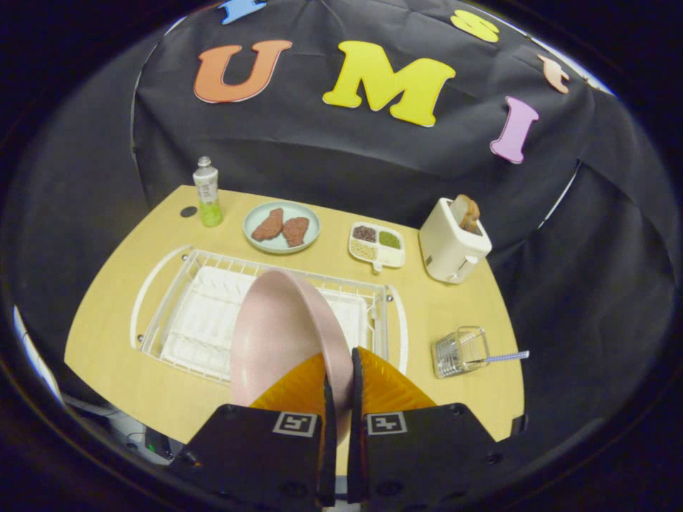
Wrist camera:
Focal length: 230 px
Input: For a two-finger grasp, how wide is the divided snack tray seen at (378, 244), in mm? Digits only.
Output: 166
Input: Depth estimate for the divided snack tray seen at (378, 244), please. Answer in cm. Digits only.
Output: 63.9
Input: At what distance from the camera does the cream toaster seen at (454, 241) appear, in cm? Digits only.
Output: 50.5
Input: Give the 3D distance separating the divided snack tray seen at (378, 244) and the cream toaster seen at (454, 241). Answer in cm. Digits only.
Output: 21.7
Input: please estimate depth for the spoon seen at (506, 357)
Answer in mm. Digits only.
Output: 296
